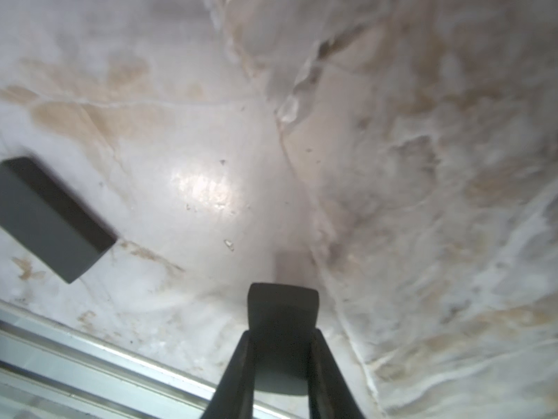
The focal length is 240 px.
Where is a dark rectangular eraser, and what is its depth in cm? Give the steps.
Position in the image: (20, 198)
Opposite edges: (21, 243), (65, 192)
Size in the image = √((65 - 21)² + (243 - 192)²) = 67 px
Actual size ≈ 2.5 cm
Depth = focal length · actual size / size in the image = 240 · 2.5 / 67 = 9.0 cm
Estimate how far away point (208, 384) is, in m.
0.129
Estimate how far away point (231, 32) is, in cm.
7.5
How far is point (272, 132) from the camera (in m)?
0.084
